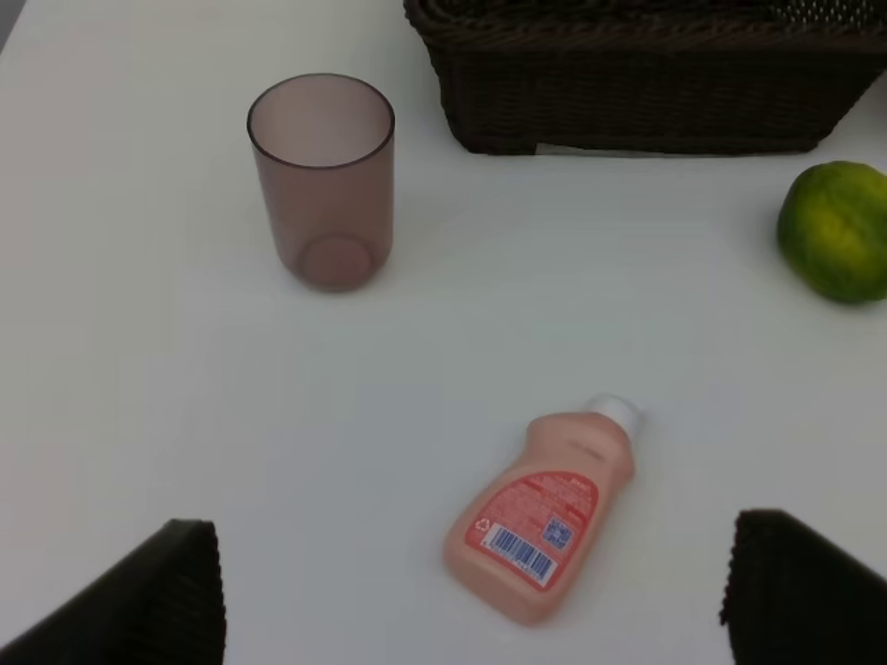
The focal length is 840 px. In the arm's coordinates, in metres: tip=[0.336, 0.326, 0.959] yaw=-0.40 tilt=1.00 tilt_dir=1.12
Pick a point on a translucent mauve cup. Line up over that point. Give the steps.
Translucent mauve cup: at (322, 128)
Spot straight below the gripper: below the image
Offset right in the image ≈ -0.054 m
Offset up in the image ≈ 0.292 m
Image right, in the arm's axes = (cos(yaw), sin(yaw)) = (cos(-0.40), sin(-0.40)) = (0.921, -0.389)
Image up, in the arm's axes = (-sin(yaw), cos(yaw)) = (0.389, 0.921)
Move = offset right × image right + offset up × image up = -0.054 × (0.921, -0.389) + 0.292 × (0.389, 0.921) = (0.064, 0.290) m
Target = tip + move = (0.336, 0.326) + (0.064, 0.290) = (0.400, 0.616) m
Length of the move = √(0.064² + 0.290²) = 0.297 m
Lined up before moving (within 0.02 m)? 0.297 ≥ 0.02, so no
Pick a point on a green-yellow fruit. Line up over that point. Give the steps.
Green-yellow fruit: at (833, 218)
Spot straight below the gripper: below the image
Offset right in the image ≈ 0.218 m
Offset up in the image ≈ 0.260 m
Image right, in the arm's axes = (cos(yaw), sin(yaw)) = (cos(-0.40), sin(-0.40)) = (0.921, -0.389)
Image up, in the arm's axes = (-sin(yaw), cos(yaw)) = (0.389, 0.921)
Move = offset right × image right + offset up × image up = 0.218 × (0.921, -0.389) + 0.260 × (0.389, 0.921) = (0.302, 0.155) m
Target = tip + move = (0.336, 0.326) + (0.302, 0.155) = (0.638, 0.481) m
Length of the move = √(0.302² + 0.155²) = 0.339 m
Lined up before moving (within 0.02 m)? 0.339 ≥ 0.02, so no
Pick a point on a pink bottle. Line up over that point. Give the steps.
Pink bottle: at (519, 546)
Spot straight below the gripper: below the image
Offset right in the image ≈ 0.042 m
Offset up in the image ≈ 0.082 m
Image right, in the arm's axes = (cos(yaw), sin(yaw)) = (cos(-0.40), sin(-0.40)) = (0.921, -0.389)
Image up, in the arm's axes = (-sin(yaw), cos(yaw)) = (0.389, 0.921)
Move = offset right × image right + offset up × image up = 0.042 × (0.921, -0.389) + 0.082 × (0.389, 0.921) = (0.071, 0.059) m
Target = tip + move = (0.336, 0.326) + (0.071, 0.059) = (0.407, 0.385) m
Length of the move = √(0.071² + 0.059²) = 0.092 m
Lined up before moving (within 0.02 m)? 0.092 ≥ 0.02, so no
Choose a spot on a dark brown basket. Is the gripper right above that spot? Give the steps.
Dark brown basket: at (703, 76)
Spot straight below the gripper: below the image
Offset right in the image ≈ 0.153 m
Offset up in the image ≈ 0.341 m
Image right, in the arm's axes = (cos(yaw), sin(yaw)) = (cos(-0.40), sin(-0.40)) = (0.921, -0.389)
Image up, in the arm's axes = (-sin(yaw), cos(yaw)) = (0.389, 0.921)
Move = offset right × image right + offset up × image up = 0.153 × (0.921, -0.389) + 0.341 × (0.389, 0.921) = (0.274, 0.255) m
Target = tip + move = (0.336, 0.326) + (0.274, 0.255) = (0.610, 0.581) m
Length of the move = √(0.274² + 0.255²) = 0.374 m
Lined up (within 0.02 m)? 0.374 ≥ 0.02, so no
